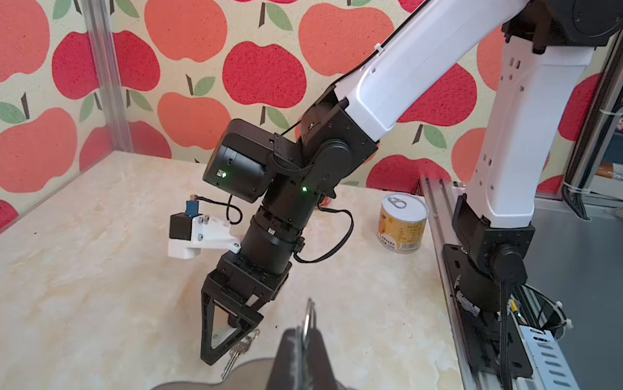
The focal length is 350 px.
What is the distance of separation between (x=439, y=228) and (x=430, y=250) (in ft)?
0.21

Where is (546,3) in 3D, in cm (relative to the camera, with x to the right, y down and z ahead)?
(18.6, -14.2, 26.7)

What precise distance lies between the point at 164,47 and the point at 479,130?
0.70 meters

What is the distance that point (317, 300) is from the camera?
512 millimetres

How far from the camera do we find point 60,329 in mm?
450

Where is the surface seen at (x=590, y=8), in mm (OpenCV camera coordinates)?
(216, -136, 262)

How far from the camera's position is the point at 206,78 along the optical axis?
2.479ft

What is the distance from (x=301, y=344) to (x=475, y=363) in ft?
1.43

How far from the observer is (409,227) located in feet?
1.88

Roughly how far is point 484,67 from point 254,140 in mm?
541

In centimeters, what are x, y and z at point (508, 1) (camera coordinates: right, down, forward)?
(15.9, -14.6, 27.0)

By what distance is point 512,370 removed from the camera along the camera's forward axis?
0.44m

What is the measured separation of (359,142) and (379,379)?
0.882ft

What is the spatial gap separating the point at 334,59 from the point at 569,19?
46.7cm

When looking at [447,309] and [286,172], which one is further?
[447,309]

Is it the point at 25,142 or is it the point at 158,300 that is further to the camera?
the point at 25,142

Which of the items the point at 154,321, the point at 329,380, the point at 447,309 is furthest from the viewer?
the point at 447,309

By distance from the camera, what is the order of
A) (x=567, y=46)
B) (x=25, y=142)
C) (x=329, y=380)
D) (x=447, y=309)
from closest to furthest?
(x=329, y=380) → (x=567, y=46) → (x=447, y=309) → (x=25, y=142)

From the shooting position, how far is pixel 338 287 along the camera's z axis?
1.747 feet

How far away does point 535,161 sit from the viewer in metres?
0.36

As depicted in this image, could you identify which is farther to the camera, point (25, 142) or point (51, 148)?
point (51, 148)

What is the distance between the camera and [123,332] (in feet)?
1.49

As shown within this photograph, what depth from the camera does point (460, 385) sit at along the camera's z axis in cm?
43.6
